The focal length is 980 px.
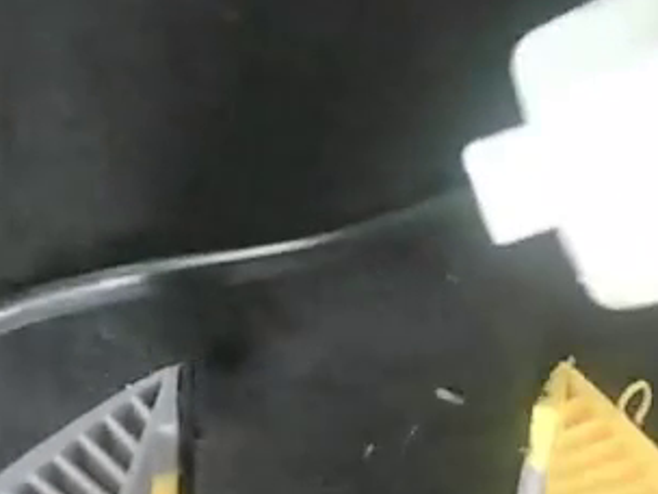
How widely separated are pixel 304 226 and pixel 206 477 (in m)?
0.042

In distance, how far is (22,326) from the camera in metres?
0.123

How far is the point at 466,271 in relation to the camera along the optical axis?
124mm

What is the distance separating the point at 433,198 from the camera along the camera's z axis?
119mm

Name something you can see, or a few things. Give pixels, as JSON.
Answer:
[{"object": "thin black cord", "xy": [48, 306]}]

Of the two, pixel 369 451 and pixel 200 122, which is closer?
pixel 200 122

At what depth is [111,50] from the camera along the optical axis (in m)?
0.106

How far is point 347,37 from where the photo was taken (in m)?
0.108

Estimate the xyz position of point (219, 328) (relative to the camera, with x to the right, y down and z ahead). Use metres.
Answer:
(-0.014, 0.010, 0.125)

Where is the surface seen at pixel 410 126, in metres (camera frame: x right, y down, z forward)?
(0.009, -0.014, 0.114)

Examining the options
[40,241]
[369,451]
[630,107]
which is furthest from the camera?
[369,451]

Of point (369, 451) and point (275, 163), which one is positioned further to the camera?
point (369, 451)

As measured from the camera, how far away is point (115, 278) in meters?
0.121

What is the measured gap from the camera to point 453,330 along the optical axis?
0.422 feet

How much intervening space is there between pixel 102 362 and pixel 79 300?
0.010m

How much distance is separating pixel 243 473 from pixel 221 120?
54 millimetres

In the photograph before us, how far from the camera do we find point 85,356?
12.6cm
